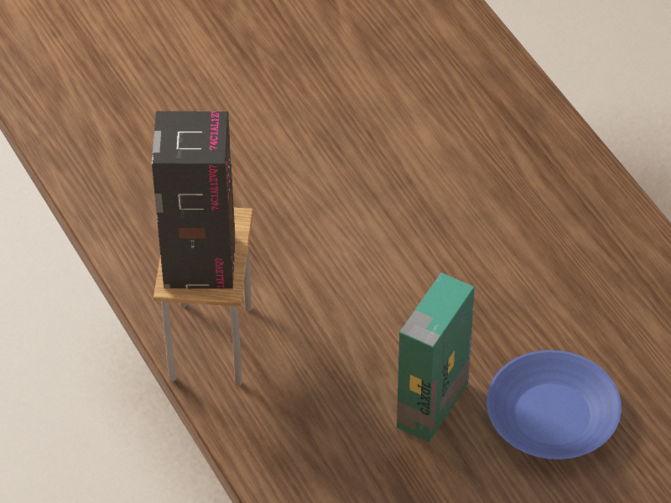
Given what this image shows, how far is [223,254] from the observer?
248.7 centimetres

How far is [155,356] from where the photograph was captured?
267.7 centimetres

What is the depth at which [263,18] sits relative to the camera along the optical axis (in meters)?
3.015

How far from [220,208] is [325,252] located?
1.184 ft

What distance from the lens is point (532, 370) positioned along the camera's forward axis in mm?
2646

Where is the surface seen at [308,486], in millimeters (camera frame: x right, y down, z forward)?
(-29, 252, 2565)

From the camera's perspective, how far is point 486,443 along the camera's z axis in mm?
2600

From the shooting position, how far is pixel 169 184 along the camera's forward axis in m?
2.403

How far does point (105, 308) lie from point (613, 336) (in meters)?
1.053

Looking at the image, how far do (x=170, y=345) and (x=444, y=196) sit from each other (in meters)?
0.415

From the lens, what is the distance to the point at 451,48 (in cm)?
298.1

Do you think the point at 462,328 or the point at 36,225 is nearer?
the point at 462,328

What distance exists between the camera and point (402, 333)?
8.136 feet

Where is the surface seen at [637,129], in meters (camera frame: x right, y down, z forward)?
(0.472, -0.191, 3.741)

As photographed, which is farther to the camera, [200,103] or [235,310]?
[200,103]

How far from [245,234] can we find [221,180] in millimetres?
191

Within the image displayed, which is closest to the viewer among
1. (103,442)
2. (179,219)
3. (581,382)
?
(179,219)
